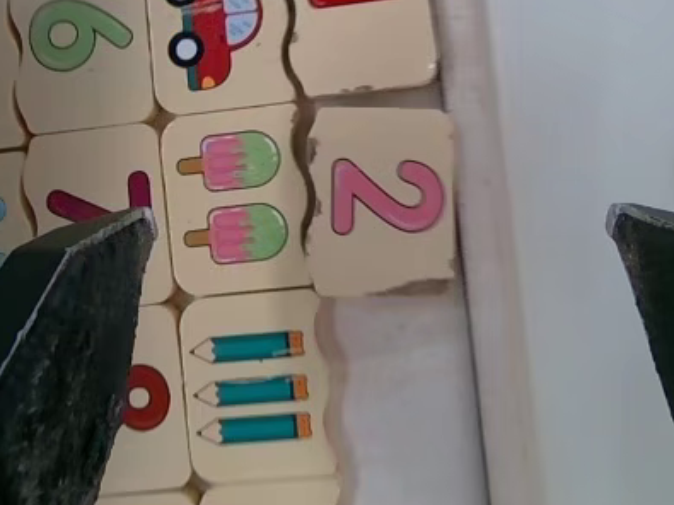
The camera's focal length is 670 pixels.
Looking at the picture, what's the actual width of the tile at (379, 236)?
About 1.0 inches.
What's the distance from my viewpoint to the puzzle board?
About 5.1 inches.
